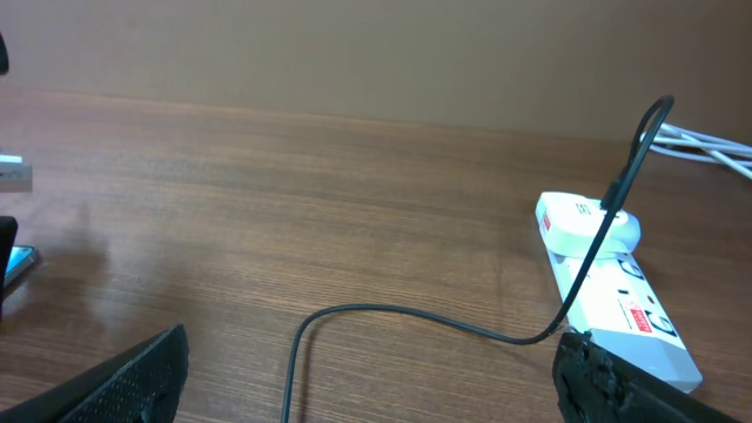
**Question:** Someone behind the camera is looking at the white adapter seen at (x=570, y=215). Which way should they turn their head to see the phone seen at (x=25, y=256), left or right?
**Answer:** left

**Question:** Looking at a see-through print of this image from behind, is the phone seen at (x=25, y=256) to the left or right of the white adapter seen at (x=570, y=215)?
**Answer:** right

